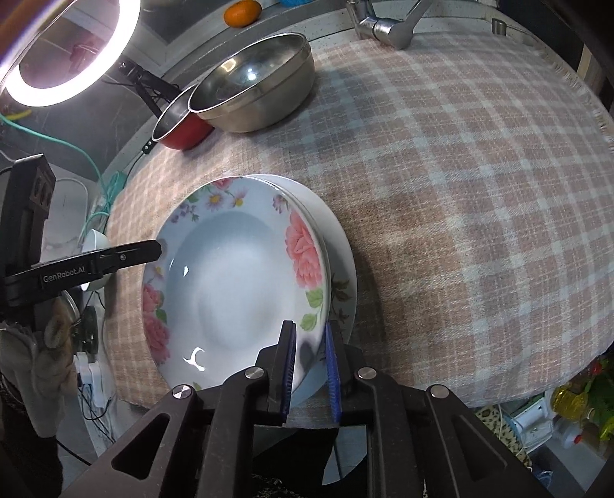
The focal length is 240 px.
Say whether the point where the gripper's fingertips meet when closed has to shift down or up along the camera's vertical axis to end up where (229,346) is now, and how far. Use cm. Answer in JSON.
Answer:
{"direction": "down", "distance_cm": 2.6}

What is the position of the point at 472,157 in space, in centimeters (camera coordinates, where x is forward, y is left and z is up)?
(14.8, -13.9, 9.1)

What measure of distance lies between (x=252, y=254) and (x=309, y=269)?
0.056 m

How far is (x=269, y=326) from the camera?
16.0 centimetres

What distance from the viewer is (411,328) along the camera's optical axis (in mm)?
149

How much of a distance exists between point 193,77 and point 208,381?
53.3 cm

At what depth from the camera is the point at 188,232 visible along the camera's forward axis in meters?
0.189

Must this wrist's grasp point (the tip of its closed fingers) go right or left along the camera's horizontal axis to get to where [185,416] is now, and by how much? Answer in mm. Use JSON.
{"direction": "left", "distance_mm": 38}

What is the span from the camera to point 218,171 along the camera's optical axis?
9.61 inches

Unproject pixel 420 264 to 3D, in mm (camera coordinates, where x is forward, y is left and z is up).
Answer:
(154, -79, 1)

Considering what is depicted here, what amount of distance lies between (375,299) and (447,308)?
0.174ft

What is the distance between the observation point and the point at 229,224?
17.7cm

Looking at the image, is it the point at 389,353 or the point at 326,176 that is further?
the point at 326,176

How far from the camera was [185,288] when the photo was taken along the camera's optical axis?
0.629 ft

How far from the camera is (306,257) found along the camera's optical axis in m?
0.137

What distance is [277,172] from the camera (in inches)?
8.28

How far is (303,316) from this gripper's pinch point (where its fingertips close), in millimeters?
12

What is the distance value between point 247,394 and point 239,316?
110 millimetres

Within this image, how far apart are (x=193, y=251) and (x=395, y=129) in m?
0.211

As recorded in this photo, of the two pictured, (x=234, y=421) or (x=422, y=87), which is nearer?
(x=234, y=421)

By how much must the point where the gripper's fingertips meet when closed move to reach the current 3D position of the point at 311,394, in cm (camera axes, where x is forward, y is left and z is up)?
(1.1, -0.1, -4.9)

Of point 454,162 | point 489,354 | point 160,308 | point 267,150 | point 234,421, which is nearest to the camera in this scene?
point 234,421

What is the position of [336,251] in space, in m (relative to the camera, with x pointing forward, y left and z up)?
(0.150, -0.018, 0.009)

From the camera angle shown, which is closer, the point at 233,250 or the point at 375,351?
the point at 375,351

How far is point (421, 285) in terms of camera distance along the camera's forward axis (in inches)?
5.96

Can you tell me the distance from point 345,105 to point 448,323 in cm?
22.0

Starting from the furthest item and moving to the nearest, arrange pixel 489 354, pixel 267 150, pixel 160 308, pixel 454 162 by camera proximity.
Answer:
pixel 267 150
pixel 160 308
pixel 454 162
pixel 489 354
